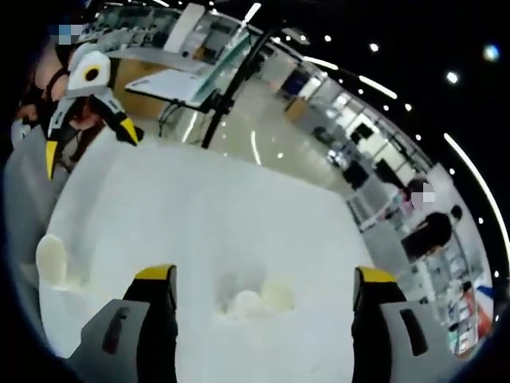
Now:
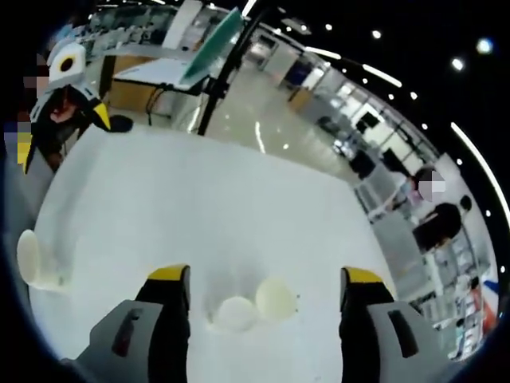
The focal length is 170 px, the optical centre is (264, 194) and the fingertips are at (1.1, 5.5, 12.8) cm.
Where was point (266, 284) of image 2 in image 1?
[267, 285]
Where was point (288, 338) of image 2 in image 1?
[288, 333]
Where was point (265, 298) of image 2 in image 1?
[268, 295]
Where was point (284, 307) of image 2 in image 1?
[285, 303]
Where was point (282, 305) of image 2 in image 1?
[282, 301]
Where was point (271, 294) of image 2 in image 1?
[273, 293]
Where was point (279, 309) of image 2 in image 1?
[280, 304]
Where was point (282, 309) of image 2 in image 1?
[283, 305]
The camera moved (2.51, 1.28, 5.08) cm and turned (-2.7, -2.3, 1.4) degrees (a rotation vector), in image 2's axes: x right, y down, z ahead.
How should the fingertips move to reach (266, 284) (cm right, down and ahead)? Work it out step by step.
Match in image 1: (267, 285)
Lens distortion: too large to triangulate
Estimated depth ≈ 22.6 cm
Right of the camera ≈ 0.3 cm
Down from the camera ≈ 13.2 cm
Offset = (right, down, depth) - fingertips = (0.3, 13.2, 22.6) - (1.1, 5.5, 12.8) = (-0.8, 7.7, 9.8) cm
Between the fingers? no
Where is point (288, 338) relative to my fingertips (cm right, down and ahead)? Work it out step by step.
Match in image 1: (288, 333)
Lens distortion: large, but it mostly cancels out here
With the camera's turn undone = (288, 333) rotated by (2.7, 2.3, -1.4) degrees = (297, 320)
Shift in y = 320 - 338 = -18 px
Pixels from centre = 320 - 194 = 126 px
Depth = (focal length × move down - pixels from centre × move ahead) / shift = (170 × 1.28 - 126 × 5.08) / (-18) = (217.6 - 640.08) / (-18) = -422.48 / (-18) = 23.5 cm
Right of the camera ≈ 4.7 cm
Down from the camera ≈ 27.6 cm
Offset = (right, down, depth) - fingertips = (4.7, 27.6, 23.5) - (1.1, 5.5, 12.8) = (3.6, 22.1, 10.7) cm
Between the fingers? no
